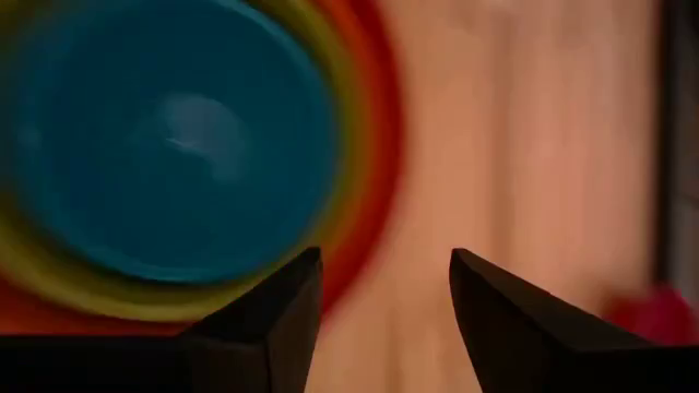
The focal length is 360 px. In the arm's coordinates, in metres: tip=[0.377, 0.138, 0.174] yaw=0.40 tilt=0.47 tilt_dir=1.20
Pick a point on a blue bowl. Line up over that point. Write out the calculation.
Blue bowl: pixel (173, 137)
Where the gripper would land: (287, 213)
Offset right in the image ≈ -0.079 m
Offset up in the image ≈ 0.054 m
Image right, in the arm's axes = (cos(yaw), sin(yaw)) = (cos(0.40), sin(0.40)) = (0.921, 0.389)
Image up, in the arm's axes = (-sin(yaw), cos(yaw)) = (-0.389, 0.921)
Move = offset right · image right + offset up · image up = -0.079 · (0.921, 0.389) + 0.054 · (-0.389, 0.921) = (-0.094, 0.019) m
New position = tip + move = (0.377, 0.138) + (-0.094, 0.019) = (0.283, 0.157) m
Distance to move = √((-0.094)² + 0.019²) = 0.096 m
Lined up to begin with (within 0.02 m)? 0.096 ≥ 0.02, so no
